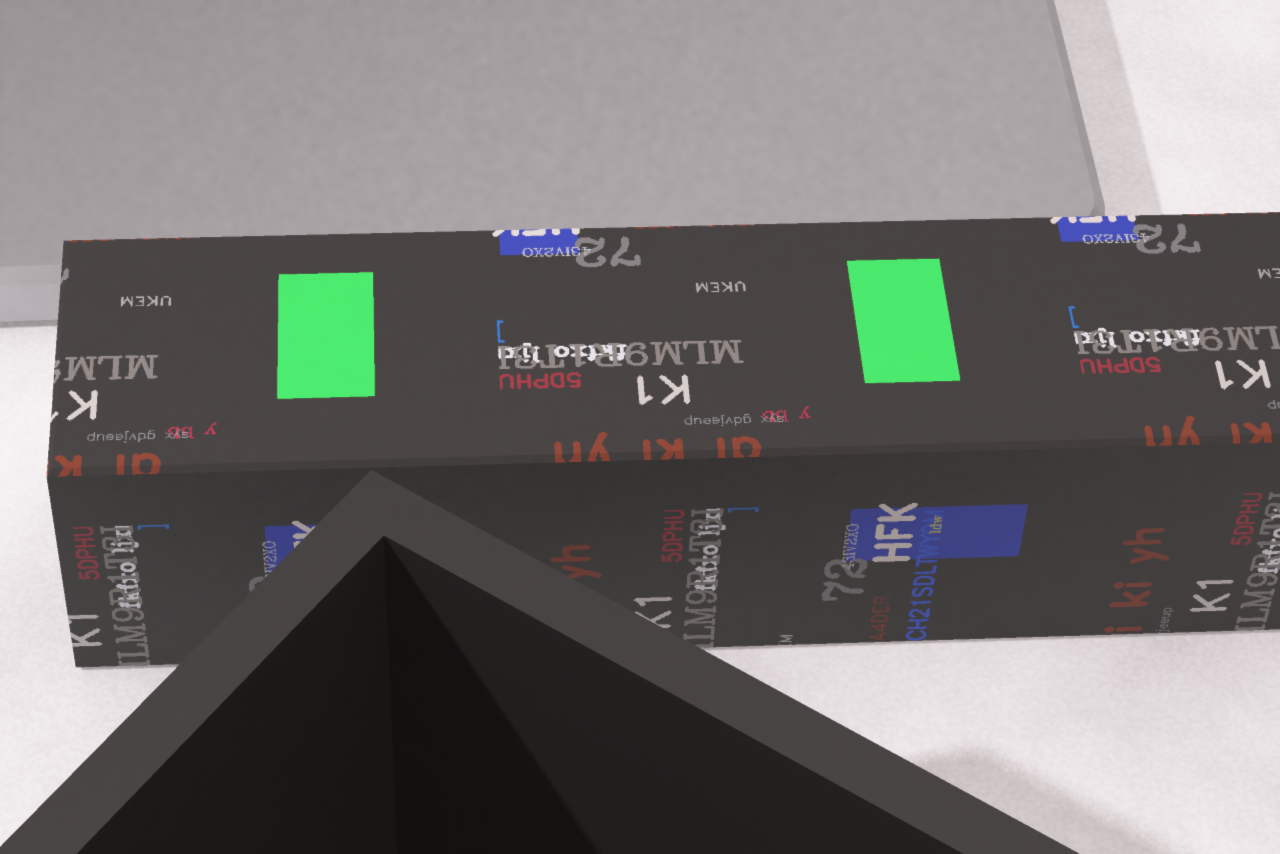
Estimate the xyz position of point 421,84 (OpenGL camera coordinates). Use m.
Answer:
(-0.036, 0.056, -0.545)

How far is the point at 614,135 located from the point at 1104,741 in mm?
132

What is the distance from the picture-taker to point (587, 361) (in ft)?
1.518

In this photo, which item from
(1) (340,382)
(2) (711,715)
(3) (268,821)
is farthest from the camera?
(1) (340,382)

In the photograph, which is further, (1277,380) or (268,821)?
(1277,380)

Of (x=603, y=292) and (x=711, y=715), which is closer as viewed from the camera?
(x=711, y=715)

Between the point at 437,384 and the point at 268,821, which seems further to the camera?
the point at 437,384

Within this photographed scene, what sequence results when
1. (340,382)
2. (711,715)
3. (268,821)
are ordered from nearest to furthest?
(711,715) < (268,821) < (340,382)

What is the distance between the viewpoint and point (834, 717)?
476mm

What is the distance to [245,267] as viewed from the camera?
0.473m

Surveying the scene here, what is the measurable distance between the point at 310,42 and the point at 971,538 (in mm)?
152

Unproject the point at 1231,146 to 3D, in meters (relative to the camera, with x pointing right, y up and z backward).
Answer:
(0.099, 0.047, -0.559)

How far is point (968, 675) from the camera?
48.2 cm

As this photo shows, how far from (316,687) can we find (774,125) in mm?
172

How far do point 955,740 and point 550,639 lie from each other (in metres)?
0.101

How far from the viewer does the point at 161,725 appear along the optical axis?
37.8cm

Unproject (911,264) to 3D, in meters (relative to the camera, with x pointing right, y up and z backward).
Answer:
(0.039, 0.023, -0.477)

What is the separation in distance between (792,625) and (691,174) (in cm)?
8.7

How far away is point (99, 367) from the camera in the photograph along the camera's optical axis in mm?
459

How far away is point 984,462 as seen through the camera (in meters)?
0.457

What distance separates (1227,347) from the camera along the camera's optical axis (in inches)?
18.43

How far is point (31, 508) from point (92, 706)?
0.039 meters

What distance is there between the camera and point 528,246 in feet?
1.566
